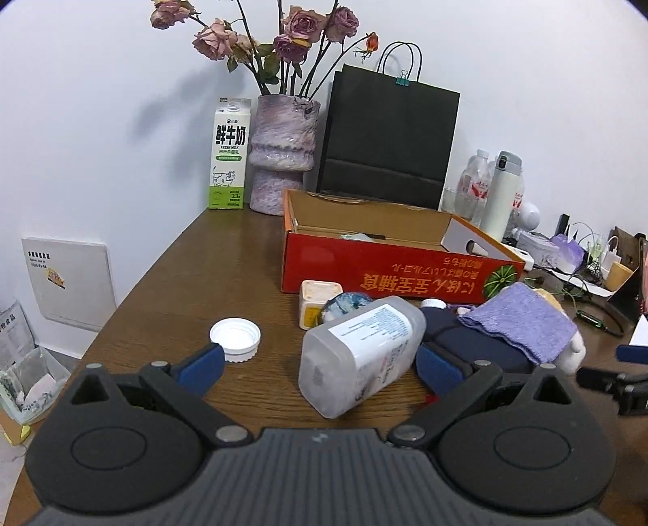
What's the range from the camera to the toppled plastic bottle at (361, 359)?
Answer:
16.6 centimeters
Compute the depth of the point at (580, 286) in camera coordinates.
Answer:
48.2 centimeters
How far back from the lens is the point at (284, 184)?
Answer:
57.1 centimeters
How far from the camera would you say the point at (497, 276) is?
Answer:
35.0 centimeters
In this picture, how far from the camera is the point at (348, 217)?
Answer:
53.0 centimeters
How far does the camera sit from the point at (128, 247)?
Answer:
71.5 centimeters
